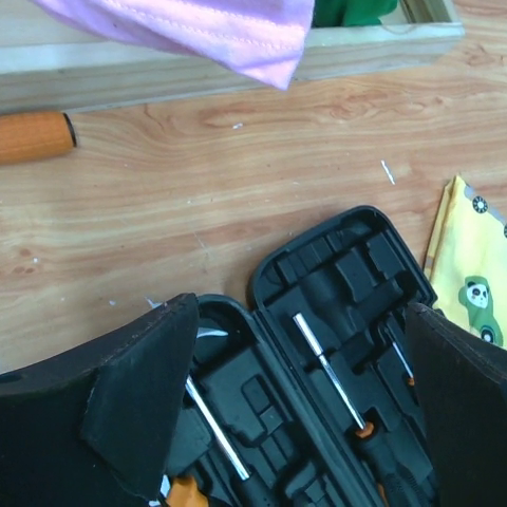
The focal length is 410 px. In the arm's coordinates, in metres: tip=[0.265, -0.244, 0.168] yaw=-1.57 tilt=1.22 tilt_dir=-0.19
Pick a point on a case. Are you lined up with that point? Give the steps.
Case: pixel (349, 274)
Spot straight below the gripper: (194, 342)
Gap right in the picture ~ 0.110 m
Gap up in the picture ~ 0.060 m
Picture right, in the arm's axes = (cos(yaw), sin(yaw)) = (cos(-1.57), sin(-1.57)) = (0.001, -1.000)
Picture up, in the arm's axes = (-sin(yaw), cos(yaw)) = (1.000, 0.001)
Move = gap right * picture right + gap up * picture up = 0.110 * (0.001, -1.000) + 0.060 * (1.000, 0.001) = (0.060, -0.110) m
Goal = tip + move = (0.265, -0.244) + (0.060, -0.110) = (0.325, -0.354) m
Length of the move = sqrt(0.060**2 + (-0.110)**2) = 0.125 m
Lined up (within 0.02 m)? 0.125 >= 0.02, so no
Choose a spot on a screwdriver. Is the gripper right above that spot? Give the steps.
Screwdriver: pixel (397, 486)
Spot straight below the gripper: (194, 342)
Gap right in the picture ~ 0.150 m
Gap up in the picture ~ -0.094 m
Picture right, in the arm's axes = (cos(yaw), sin(yaw)) = (cos(-1.57), sin(-1.57)) = (0.001, -1.000)
Picture up, in the arm's axes = (-sin(yaw), cos(yaw)) = (1.000, 0.001)
Move = gap right * picture right + gap up * picture up = 0.150 * (0.001, -1.000) + (-0.094) * (1.000, 0.001) = (-0.094, -0.150) m
Goal = tip + move = (0.265, -0.244) + (-0.094, -0.150) = (0.171, -0.394) m
Length of the move = sqrt((-0.094)**2 + (-0.150)**2) = 0.177 m
Lined up (within 0.02 m)? 0.177 >= 0.02, so no
